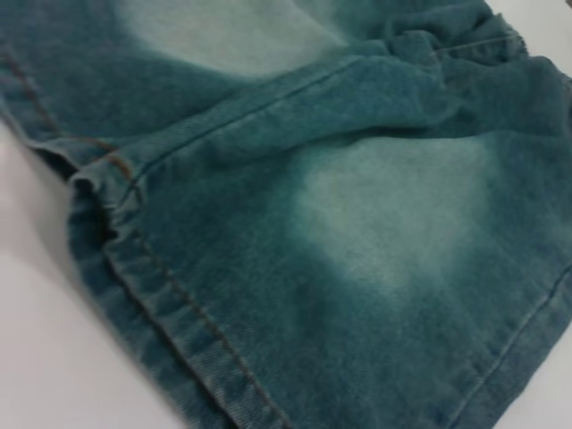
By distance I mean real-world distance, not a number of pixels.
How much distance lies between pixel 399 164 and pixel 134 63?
0.153 metres

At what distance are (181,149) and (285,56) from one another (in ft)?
0.488

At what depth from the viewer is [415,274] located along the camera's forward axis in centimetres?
27.3

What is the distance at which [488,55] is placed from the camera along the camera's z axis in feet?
1.536

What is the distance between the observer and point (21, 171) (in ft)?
0.666

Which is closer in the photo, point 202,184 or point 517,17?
point 202,184

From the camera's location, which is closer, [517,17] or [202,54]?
[202,54]

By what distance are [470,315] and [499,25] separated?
310mm

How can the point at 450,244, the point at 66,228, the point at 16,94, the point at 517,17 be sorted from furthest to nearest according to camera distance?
the point at 517,17, the point at 450,244, the point at 16,94, the point at 66,228

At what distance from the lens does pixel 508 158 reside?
368mm

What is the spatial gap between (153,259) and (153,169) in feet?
0.113

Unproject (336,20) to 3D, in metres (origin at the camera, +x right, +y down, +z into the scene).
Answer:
(0.040, -0.139, 0.387)

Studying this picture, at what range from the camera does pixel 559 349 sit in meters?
0.303

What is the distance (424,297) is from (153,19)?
198 mm

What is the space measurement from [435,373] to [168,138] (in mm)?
153

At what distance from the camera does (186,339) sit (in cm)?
19.5

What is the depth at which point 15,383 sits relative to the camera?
0.163m

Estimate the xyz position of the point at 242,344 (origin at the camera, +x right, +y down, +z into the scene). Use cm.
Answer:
(-1.4, 4.8, 20.4)

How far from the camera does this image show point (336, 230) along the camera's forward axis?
0.856ft

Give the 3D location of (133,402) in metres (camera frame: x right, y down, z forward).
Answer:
(-0.047, 0.060, 0.177)

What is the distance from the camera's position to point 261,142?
23.6 centimetres

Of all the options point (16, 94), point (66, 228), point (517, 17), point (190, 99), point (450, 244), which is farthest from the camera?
point (517, 17)

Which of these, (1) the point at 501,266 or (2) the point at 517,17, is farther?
(2) the point at 517,17
